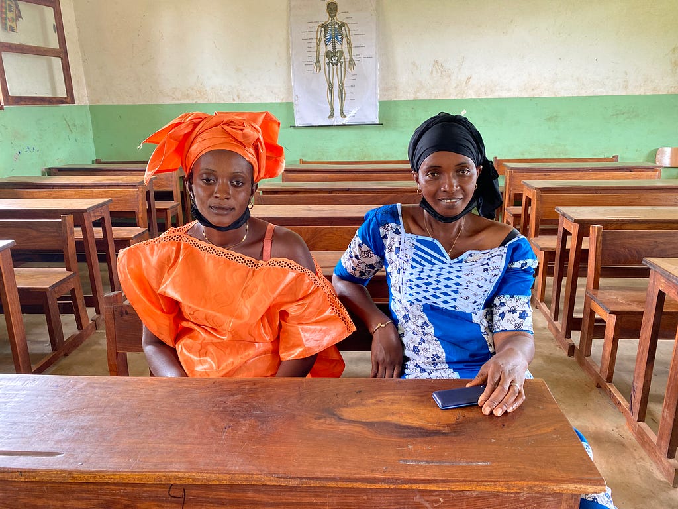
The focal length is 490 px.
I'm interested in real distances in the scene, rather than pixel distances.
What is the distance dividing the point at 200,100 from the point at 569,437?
6320 millimetres

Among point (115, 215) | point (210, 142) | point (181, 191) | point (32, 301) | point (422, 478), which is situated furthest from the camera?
point (181, 191)

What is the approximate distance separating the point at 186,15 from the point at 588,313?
571 centimetres

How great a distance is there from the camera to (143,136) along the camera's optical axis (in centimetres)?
635

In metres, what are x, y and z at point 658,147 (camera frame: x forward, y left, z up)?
(6.06, -3.98, 1.33)

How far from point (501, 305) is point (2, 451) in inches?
44.2

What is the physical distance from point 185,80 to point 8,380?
5.91 metres

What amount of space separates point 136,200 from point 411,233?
295 cm

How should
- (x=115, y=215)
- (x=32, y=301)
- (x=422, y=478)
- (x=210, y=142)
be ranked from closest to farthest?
(x=422, y=478) < (x=210, y=142) < (x=32, y=301) < (x=115, y=215)

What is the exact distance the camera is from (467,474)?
703 mm

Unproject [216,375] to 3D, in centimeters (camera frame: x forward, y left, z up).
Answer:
(127, 32, -32)

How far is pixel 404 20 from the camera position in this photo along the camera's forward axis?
593 cm

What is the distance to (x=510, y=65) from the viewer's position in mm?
5973

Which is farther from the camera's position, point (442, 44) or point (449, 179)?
point (442, 44)

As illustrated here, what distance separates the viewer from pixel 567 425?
819 mm

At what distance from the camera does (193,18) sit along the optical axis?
6004 millimetres

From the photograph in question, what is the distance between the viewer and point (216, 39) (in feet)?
19.9

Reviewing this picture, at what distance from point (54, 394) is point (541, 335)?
110 inches

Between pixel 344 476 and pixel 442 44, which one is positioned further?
pixel 442 44

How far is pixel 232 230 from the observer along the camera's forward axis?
1.36 m

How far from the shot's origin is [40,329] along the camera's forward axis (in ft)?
10.6

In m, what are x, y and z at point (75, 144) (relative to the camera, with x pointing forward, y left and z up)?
(6.00, 3.25, 1.35)

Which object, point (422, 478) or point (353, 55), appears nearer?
point (422, 478)
